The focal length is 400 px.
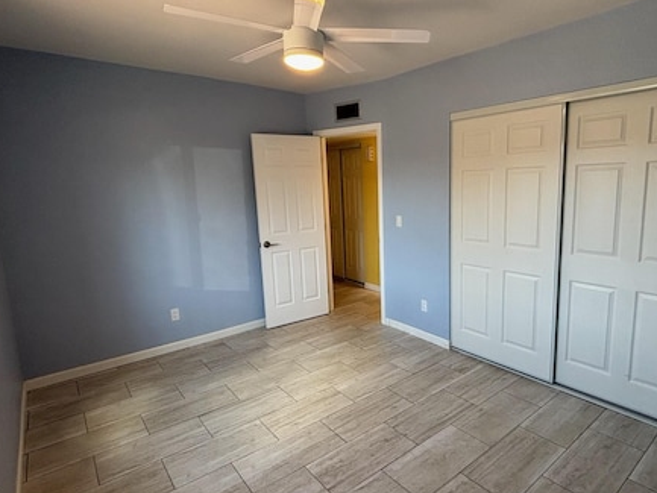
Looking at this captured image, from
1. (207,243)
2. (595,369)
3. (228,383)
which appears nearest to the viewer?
(595,369)

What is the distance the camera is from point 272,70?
11.3ft

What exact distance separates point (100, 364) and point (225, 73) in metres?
2.65

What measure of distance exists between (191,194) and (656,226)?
3499mm

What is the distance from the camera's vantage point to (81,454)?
2.40 m

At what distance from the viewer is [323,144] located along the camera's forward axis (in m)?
4.32

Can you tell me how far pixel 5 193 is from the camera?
9.90 feet

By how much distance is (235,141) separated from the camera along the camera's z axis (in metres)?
3.92

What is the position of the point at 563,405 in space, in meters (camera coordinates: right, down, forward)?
(1.57, 1.06, 2.50)

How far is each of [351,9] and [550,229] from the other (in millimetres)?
1858

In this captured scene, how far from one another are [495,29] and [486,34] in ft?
0.28

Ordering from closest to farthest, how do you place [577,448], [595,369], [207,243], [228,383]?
[577,448] < [595,369] < [228,383] < [207,243]

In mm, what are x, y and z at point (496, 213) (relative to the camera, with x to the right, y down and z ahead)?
(1281, -252, 2896)

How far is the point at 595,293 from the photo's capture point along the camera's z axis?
2414 millimetres

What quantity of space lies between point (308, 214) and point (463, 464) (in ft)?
9.41

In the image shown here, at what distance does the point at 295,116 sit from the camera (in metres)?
4.35

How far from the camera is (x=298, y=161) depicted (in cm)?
419

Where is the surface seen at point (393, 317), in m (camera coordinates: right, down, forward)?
(0.69, 0.73, 4.04)

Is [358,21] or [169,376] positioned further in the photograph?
[169,376]

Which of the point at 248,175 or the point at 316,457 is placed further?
the point at 248,175

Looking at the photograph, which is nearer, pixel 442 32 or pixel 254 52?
pixel 254 52

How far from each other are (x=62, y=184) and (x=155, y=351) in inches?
60.8

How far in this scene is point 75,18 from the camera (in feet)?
8.03
